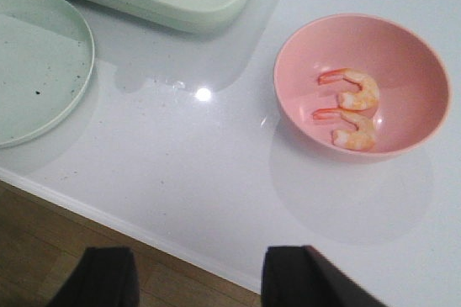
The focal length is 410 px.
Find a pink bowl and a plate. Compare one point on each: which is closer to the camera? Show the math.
Pink bowl: at (371, 44), depth ~ 36.6 cm
Plate: at (8, 54), depth ~ 41.8 cm
Compare the depths: 36.6 < 41.8
Closer: pink bowl
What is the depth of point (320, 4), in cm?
43.7
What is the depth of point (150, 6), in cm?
37.6
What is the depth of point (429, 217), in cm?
34.3
